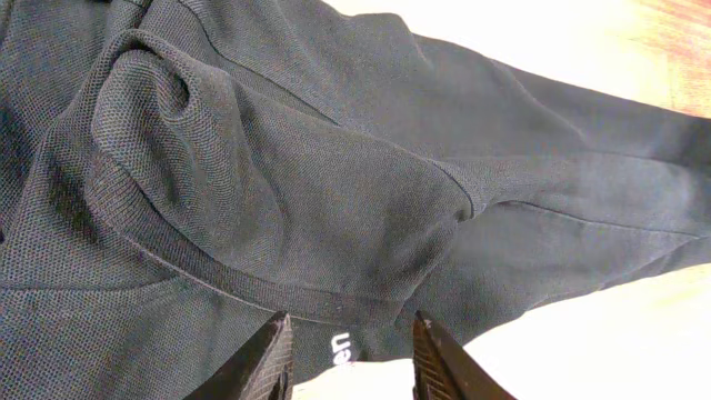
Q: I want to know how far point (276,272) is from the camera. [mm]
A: 144
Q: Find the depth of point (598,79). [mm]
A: 300
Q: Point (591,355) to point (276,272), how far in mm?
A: 257
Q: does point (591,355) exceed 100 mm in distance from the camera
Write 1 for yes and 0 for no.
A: 1
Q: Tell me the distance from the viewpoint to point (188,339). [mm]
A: 128
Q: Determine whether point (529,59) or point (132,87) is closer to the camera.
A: point (132,87)
